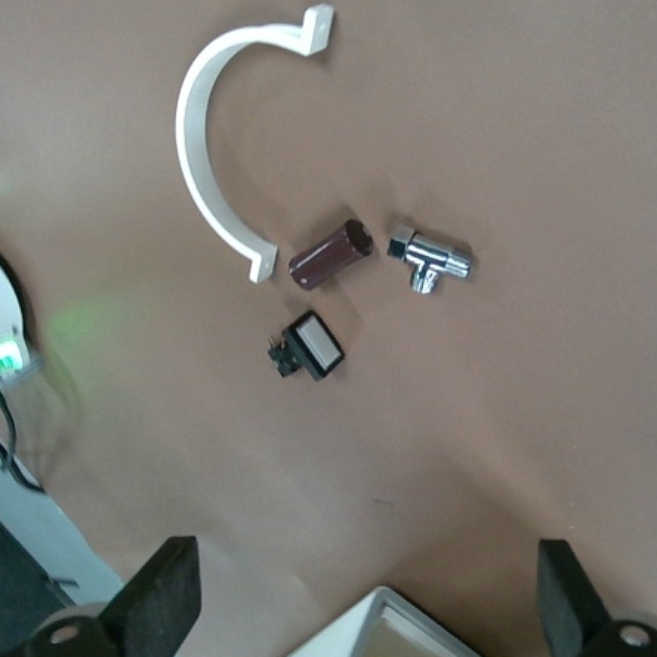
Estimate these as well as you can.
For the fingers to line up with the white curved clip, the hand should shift 2.0 inches to the left.
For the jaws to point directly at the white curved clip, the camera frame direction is up.
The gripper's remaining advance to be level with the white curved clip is 8.3 inches.
